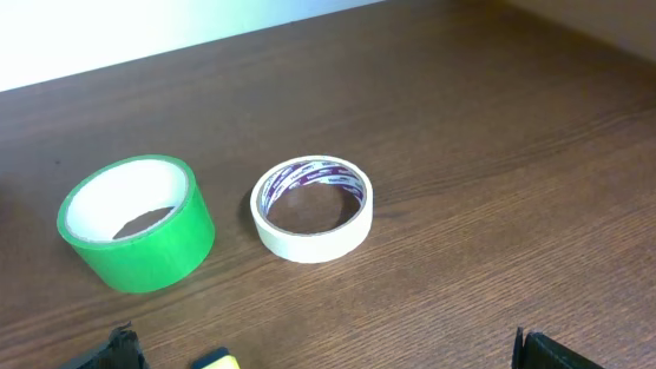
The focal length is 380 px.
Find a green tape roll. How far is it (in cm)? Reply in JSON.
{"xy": [142, 261], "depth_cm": 23.9}
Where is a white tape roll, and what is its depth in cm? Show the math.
Pixel: (323, 246)
Endpoints: (251, 209), (372, 209)
Apparent span = 372 - 251 = 121 px
Real span ≈ 8.6 cm
Distance from the camera = focal length * real span / apparent span = 380 * 8.6 / 121 = 27.0 cm
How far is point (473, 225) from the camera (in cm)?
28.7
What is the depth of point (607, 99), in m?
0.392
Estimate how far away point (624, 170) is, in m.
0.317
